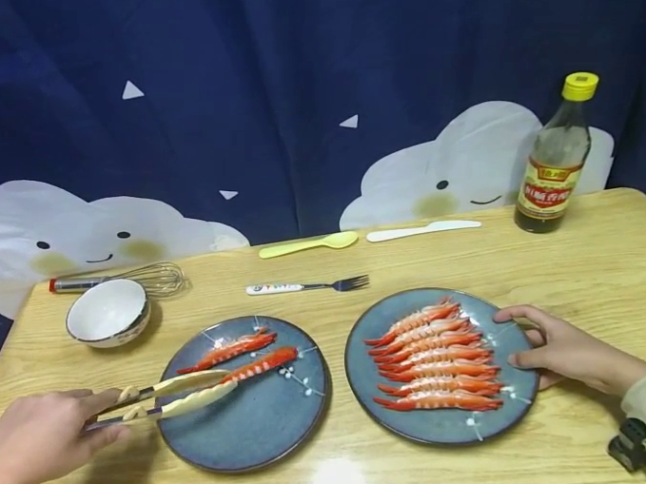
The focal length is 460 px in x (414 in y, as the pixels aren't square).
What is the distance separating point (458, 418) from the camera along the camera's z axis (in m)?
0.492

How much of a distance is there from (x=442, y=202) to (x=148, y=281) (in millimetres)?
463

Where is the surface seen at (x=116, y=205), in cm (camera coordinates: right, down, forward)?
(-29.2, -5.7, 63.0)

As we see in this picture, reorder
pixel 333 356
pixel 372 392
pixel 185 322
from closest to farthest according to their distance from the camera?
pixel 372 392 → pixel 333 356 → pixel 185 322

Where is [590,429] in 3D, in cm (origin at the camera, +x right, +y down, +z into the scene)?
(27.5, 21.5, 48.3)

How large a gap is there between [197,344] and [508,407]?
0.372 metres

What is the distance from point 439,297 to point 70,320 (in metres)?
0.492

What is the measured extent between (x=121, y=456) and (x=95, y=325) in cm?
18.6

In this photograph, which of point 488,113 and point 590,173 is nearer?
point 488,113

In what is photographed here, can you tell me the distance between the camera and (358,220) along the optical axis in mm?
721

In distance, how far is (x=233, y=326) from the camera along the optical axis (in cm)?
60.2

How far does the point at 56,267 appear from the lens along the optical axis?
71.9 cm

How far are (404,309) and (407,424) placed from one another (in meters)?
0.150

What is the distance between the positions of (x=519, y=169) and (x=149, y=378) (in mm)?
599

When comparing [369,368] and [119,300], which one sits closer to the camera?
[369,368]

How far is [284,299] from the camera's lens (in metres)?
0.651

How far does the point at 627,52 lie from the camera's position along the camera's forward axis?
52.3 centimetres

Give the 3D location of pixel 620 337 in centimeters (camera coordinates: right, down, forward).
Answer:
(34.4, 12.3, 54.7)

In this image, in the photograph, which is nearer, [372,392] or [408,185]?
[372,392]

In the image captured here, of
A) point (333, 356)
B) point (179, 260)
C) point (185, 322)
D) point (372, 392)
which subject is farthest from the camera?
point (179, 260)

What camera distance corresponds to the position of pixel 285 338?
58.1 centimetres

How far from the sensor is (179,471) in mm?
498

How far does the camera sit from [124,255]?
2.348 feet
